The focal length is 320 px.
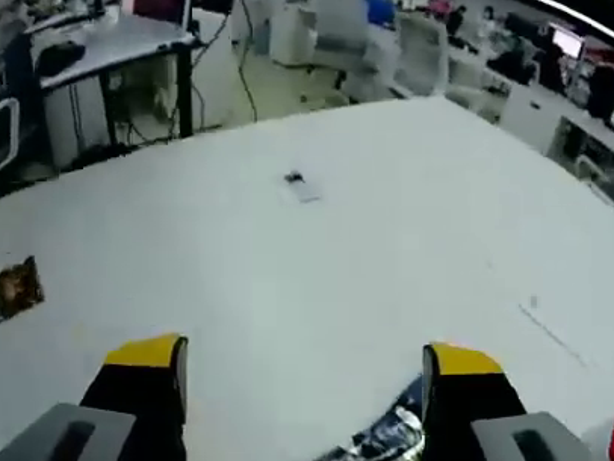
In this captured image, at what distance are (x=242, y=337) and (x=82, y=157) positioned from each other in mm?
1725

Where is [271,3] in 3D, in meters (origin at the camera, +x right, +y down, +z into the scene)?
(-0.442, -2.883, 3.319)

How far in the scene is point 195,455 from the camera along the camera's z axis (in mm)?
165

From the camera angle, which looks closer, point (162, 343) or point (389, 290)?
point (162, 343)

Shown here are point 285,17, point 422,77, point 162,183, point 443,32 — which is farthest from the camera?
point 285,17

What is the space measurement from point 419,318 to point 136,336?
24.5cm

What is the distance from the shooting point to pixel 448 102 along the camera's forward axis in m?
0.827

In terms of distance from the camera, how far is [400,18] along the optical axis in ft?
4.870

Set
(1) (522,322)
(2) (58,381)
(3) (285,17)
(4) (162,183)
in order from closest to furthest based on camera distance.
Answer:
(2) (58,381) < (1) (522,322) < (4) (162,183) < (3) (285,17)

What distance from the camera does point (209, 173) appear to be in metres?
0.391

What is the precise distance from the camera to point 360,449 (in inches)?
7.18

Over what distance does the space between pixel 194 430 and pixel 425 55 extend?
183.7 centimetres

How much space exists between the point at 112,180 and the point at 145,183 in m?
0.049

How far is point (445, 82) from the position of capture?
1.427m

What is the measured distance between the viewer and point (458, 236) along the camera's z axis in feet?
1.219

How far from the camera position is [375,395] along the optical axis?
8.59 inches

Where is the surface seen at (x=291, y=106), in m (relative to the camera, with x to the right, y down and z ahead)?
(-0.121, -0.967, 2.367)

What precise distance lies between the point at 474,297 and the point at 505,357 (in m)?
0.077

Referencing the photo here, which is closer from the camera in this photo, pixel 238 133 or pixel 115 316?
pixel 115 316

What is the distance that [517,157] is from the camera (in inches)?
24.26

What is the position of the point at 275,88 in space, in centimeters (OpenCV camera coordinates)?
(-27.3, -126.2, 263.9)

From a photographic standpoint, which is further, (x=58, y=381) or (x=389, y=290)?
(x=389, y=290)

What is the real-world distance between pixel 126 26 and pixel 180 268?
18.95 inches
